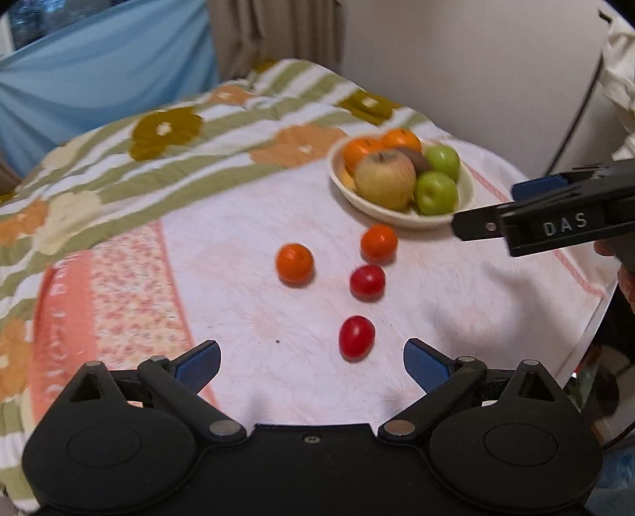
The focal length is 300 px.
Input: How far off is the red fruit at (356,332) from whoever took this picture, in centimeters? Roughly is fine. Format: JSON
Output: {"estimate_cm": 23}
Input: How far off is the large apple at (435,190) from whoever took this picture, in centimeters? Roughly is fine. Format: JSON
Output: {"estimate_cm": 31}
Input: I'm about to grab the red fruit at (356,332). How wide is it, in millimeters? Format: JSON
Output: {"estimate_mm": 29}
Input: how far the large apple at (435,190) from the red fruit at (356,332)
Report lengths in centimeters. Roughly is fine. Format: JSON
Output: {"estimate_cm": 19}
